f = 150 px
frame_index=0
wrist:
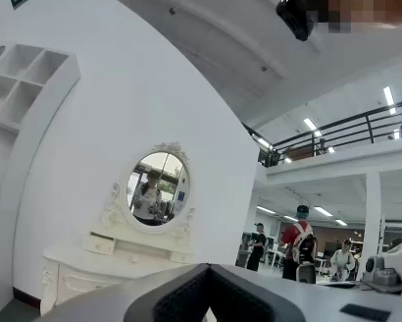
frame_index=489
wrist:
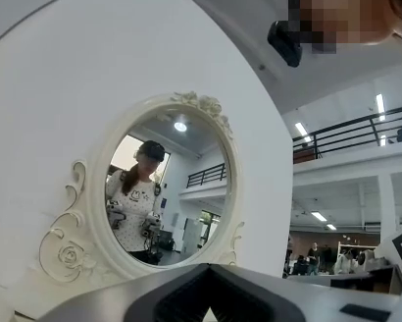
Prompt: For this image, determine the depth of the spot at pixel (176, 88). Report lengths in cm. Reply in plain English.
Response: The camera is separated from the spot at pixel (176, 88) by 59.3 cm.

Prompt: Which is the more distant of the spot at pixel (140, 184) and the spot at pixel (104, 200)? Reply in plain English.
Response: Between the spot at pixel (140, 184) and the spot at pixel (104, 200), the more distant from the lens is the spot at pixel (140, 184).

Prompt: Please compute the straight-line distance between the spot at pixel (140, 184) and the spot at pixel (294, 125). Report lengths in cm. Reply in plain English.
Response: The real-world distance between the spot at pixel (140, 184) and the spot at pixel (294, 125) is approximately 593.8 cm.

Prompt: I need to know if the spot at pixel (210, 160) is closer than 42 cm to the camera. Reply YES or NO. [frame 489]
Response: NO.

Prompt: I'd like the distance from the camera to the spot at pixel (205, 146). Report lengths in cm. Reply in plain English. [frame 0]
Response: The depth of the spot at pixel (205, 146) is 133.0 cm.

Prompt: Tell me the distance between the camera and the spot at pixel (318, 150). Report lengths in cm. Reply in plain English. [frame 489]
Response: From where the picture was taken, the spot at pixel (318, 150) is about 294.1 cm away.

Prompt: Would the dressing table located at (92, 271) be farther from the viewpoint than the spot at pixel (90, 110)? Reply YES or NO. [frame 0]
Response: NO.

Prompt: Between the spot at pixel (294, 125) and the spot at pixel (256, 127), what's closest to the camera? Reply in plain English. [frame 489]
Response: Between the spot at pixel (294, 125) and the spot at pixel (256, 127), the lens is nearest to the spot at pixel (256, 127).

